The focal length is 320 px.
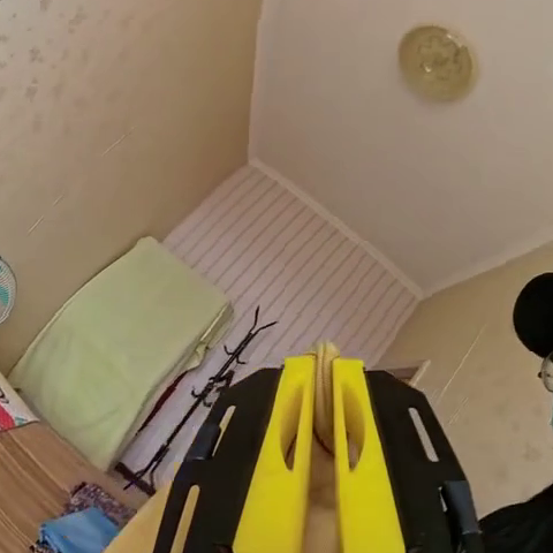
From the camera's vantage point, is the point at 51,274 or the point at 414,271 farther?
the point at 414,271

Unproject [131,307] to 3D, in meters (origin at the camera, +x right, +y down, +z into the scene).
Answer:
(-1.157, 0.194, 2.498)

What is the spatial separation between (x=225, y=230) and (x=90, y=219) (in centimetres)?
137.4

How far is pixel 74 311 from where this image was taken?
92.20 inches

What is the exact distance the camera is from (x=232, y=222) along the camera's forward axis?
3.308m

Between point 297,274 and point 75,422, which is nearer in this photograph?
point 75,422

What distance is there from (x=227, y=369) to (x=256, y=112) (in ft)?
7.716

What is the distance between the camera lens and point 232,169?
3458 mm

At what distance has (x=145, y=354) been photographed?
2386mm

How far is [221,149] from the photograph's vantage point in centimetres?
306.7

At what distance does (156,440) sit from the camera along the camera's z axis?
244.8 centimetres

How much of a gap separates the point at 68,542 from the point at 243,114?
10.643 feet

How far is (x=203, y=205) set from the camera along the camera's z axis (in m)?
3.339

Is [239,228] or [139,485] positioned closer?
[139,485]

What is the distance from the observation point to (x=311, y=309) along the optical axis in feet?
10.080

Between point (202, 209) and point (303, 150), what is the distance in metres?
1.142

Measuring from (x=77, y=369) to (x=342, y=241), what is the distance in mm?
2697

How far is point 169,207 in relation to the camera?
9.699 ft

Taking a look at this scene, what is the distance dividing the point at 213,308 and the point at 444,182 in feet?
6.650

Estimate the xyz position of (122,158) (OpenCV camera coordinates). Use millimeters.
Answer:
(-1042, -837, 2089)

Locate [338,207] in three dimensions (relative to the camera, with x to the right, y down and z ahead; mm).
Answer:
(599, -703, 3254)
